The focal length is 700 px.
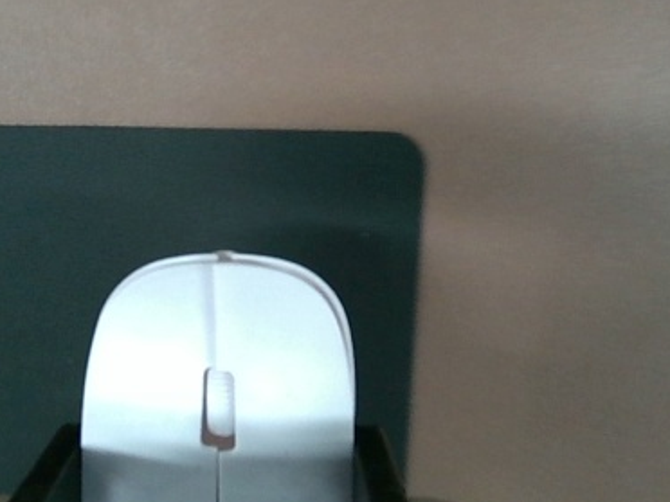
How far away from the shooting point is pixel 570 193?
0.755 ft

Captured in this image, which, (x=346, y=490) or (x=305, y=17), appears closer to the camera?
(x=346, y=490)

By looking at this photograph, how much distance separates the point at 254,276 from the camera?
0.459 feet

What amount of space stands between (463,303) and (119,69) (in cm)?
13.5

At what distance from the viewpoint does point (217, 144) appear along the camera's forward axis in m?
0.22

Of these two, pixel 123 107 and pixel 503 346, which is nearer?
pixel 123 107

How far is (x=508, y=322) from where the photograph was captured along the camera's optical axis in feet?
0.78

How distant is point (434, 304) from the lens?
9.28 inches

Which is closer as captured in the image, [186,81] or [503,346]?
[186,81]

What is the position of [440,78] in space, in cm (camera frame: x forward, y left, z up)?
(21.9, -3.2, 5.4)

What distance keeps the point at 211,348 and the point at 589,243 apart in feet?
0.47

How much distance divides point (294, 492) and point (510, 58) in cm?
14.7

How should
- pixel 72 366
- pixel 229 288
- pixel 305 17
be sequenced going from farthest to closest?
pixel 72 366 → pixel 305 17 → pixel 229 288

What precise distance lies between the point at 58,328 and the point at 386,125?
0.13 metres

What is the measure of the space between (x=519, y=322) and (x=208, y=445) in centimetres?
13.3

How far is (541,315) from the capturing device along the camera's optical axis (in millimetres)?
238

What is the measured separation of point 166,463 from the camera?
0.14 meters

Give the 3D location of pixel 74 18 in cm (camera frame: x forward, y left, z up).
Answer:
(20.8, 8.1, 7.3)

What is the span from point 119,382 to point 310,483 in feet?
0.14

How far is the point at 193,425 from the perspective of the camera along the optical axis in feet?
0.45

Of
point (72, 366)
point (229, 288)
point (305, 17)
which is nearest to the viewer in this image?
point (229, 288)

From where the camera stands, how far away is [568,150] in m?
0.23

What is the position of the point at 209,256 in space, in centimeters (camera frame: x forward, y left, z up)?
(14.5, 2.6, -0.1)
